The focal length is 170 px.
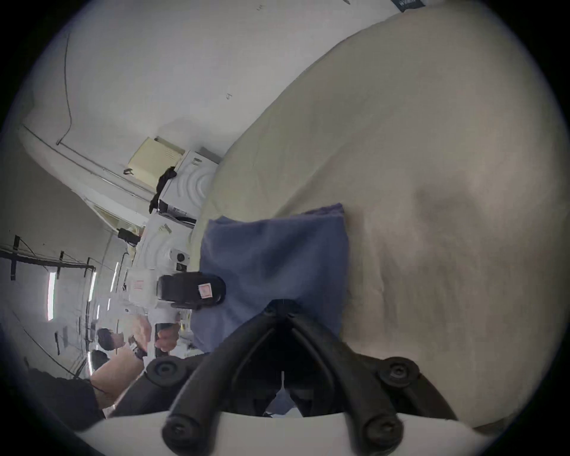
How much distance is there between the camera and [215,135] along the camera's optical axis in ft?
4.090

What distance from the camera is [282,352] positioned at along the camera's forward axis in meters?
0.075

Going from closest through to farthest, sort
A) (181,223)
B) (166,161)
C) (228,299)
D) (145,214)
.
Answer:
(228,299) < (181,223) < (166,161) < (145,214)

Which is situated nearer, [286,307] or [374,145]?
[286,307]

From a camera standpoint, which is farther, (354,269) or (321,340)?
(354,269)

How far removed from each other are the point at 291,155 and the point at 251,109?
105.6 cm

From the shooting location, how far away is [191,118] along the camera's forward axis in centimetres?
107.3

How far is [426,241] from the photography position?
8.4 centimetres

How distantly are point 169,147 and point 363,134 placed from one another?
5.959 ft

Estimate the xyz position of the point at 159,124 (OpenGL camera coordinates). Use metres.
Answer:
(-1.187, 0.984, -1.097)

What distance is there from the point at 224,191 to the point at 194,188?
0.840 metres

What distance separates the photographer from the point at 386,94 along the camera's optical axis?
0.141 meters

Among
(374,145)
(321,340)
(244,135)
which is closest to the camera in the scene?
(321,340)

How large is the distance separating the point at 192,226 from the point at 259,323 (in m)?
1.311

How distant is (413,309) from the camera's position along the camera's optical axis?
7.6 cm

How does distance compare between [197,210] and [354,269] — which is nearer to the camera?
[354,269]

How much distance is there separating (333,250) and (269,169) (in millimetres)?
243

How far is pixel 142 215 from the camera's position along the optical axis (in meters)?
1.571

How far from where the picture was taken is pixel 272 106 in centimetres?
71.4

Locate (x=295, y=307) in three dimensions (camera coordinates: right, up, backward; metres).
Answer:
(0.006, -0.046, -0.091)

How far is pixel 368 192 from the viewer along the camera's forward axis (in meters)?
0.131

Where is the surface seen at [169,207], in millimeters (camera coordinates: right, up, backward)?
(-874, 158, -1083)

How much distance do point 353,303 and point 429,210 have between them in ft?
0.280
